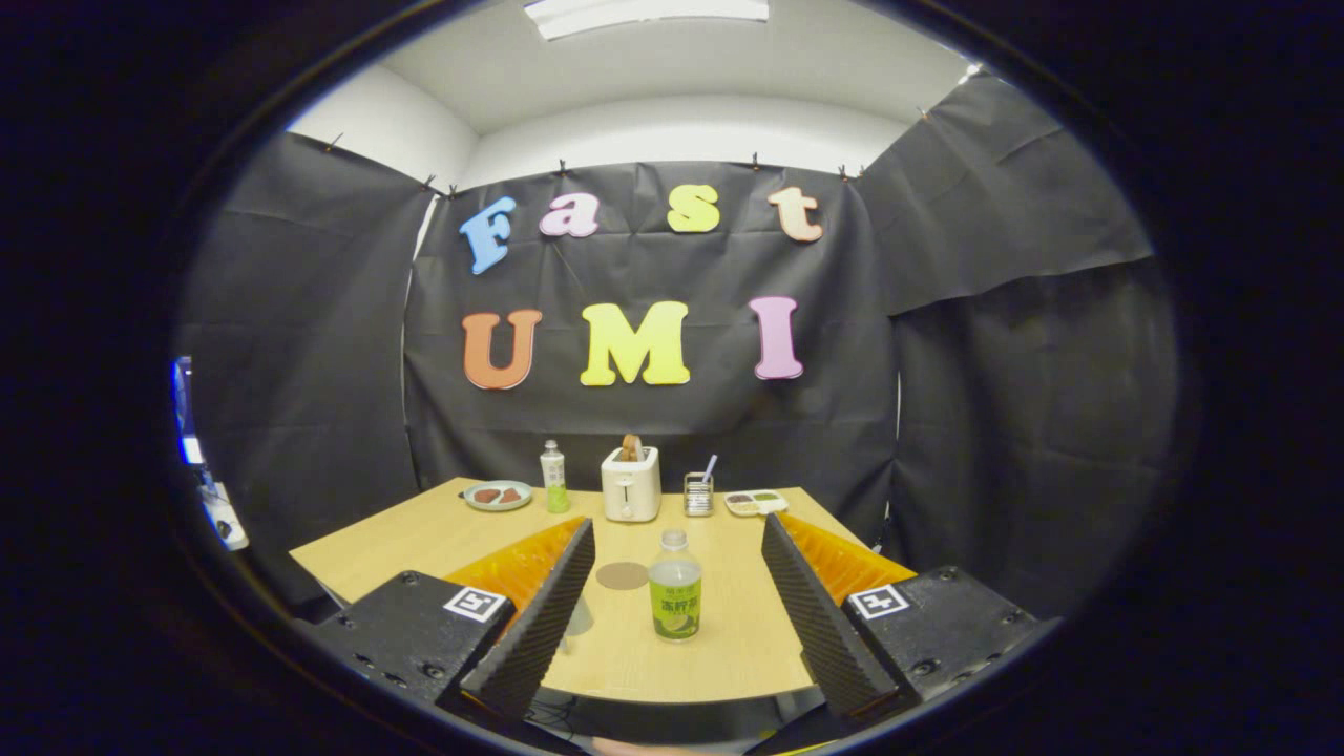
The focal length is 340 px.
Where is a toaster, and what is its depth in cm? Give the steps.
Location: (631, 483)
Edge pixels: (601, 486), (660, 483)
Span in the image = √((660 - 601)² + (486 - 483)²) = 59 px
Actual span ≈ 13.4 cm
Depth = focal length · actual span / span in the image = 340 · 13.4 / 59 = 77.2 cm
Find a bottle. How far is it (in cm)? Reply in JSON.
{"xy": [675, 599], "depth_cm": 29.5}
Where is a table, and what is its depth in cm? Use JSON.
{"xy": [420, 536], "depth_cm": 48.2}
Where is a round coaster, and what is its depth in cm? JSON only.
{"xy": [622, 575], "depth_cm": 48.2}
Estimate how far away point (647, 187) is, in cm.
107.0
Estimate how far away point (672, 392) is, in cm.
102.9
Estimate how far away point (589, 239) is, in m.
1.059
